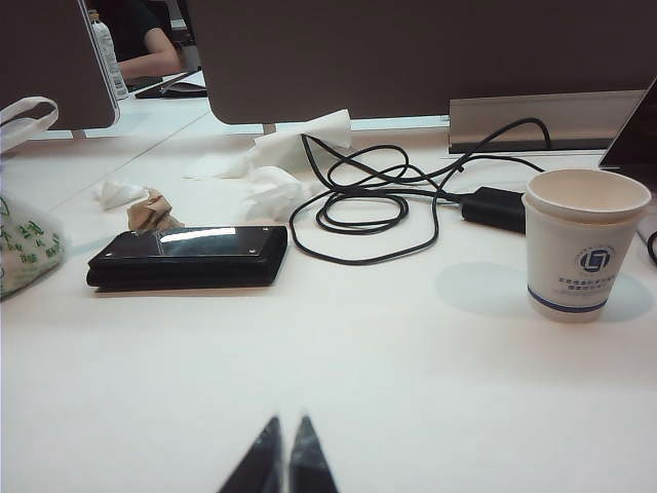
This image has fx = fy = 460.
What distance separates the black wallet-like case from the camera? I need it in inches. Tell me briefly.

The black wallet-like case is at a depth of 16.8 inches.

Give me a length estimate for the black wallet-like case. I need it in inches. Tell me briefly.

End to end, the black wallet-like case spans about 7.2 inches.

